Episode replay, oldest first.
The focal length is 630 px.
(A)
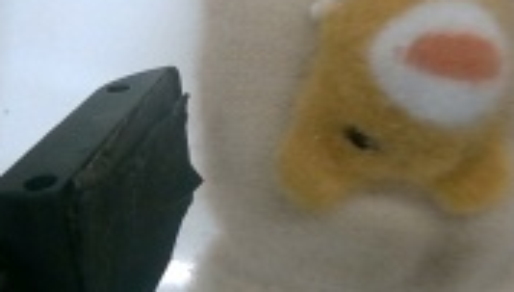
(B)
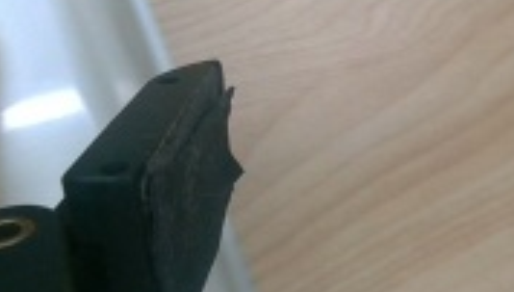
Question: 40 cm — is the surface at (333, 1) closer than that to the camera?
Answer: yes

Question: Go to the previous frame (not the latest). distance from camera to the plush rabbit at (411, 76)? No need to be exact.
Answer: 10 cm

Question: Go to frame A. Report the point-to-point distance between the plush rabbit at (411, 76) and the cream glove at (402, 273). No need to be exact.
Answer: 3 cm

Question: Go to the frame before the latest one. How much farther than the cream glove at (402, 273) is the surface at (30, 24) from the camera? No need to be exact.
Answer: 6 cm

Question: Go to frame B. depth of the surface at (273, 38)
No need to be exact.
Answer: 26 cm

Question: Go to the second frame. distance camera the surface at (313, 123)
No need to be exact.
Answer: 25 cm

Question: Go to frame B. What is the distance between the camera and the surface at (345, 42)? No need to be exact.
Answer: 26 cm

